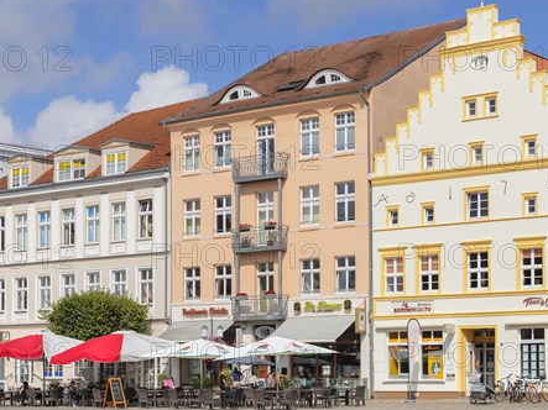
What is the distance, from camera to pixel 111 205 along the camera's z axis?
208 ft

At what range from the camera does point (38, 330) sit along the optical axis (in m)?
65.4

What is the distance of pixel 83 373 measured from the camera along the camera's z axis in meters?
63.3

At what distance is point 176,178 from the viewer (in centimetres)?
6105

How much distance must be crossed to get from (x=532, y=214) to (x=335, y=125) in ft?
31.4

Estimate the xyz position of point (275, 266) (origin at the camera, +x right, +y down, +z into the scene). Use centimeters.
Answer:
(5, 249, 5737)

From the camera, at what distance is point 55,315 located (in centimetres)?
5882

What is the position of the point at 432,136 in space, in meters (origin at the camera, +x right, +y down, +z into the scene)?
(5.97, -2.59, 53.11)

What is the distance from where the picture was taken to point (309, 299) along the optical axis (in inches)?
2215

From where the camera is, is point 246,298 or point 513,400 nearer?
point 513,400

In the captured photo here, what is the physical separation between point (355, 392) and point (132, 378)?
1731 cm

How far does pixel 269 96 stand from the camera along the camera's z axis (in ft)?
193

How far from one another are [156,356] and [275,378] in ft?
21.6

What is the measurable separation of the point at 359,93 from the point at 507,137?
6.60 m

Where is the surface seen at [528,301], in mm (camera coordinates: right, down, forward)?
(9006, 3432, 49829)

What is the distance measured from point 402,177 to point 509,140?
4.65 m

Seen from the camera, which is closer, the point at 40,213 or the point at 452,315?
the point at 452,315

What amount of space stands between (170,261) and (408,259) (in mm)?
12297

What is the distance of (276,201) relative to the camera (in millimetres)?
57470

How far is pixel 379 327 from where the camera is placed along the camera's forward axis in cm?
5383

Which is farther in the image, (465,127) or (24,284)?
(24,284)
